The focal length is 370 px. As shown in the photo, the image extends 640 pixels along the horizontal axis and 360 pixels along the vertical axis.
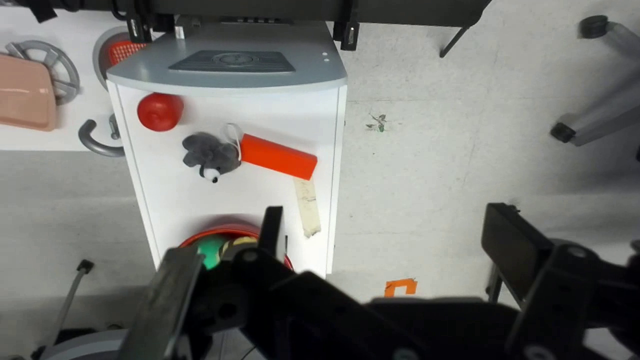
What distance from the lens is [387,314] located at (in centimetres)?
8.8

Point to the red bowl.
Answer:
(220, 229)

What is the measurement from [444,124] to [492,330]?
1307 millimetres

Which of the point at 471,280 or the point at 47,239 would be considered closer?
the point at 47,239

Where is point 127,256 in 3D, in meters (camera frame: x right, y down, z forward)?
(-0.816, 0.325, 1.560)

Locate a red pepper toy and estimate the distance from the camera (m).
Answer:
[160, 112], 0.363 m

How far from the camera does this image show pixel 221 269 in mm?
116

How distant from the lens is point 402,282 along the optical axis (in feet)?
5.66

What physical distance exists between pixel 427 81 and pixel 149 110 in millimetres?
1042

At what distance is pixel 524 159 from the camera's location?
1.40 meters

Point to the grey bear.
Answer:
(212,153)

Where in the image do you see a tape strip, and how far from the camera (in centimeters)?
[307, 207], 47.9 centimeters

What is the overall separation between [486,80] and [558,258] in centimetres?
126.9

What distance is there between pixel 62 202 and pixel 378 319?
1.66 metres

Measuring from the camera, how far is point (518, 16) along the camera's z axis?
1.13 meters

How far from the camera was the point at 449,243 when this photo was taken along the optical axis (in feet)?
5.29

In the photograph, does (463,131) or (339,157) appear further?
(463,131)

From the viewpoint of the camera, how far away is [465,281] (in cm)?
174.8

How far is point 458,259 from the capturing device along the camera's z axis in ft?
5.47

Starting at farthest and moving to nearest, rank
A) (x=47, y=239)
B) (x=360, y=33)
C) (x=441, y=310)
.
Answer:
1. (x=47, y=239)
2. (x=360, y=33)
3. (x=441, y=310)

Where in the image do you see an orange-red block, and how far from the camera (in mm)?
(278, 155), 424 mm

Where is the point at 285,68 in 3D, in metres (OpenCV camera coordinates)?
(-0.038, -0.124, 0.408)
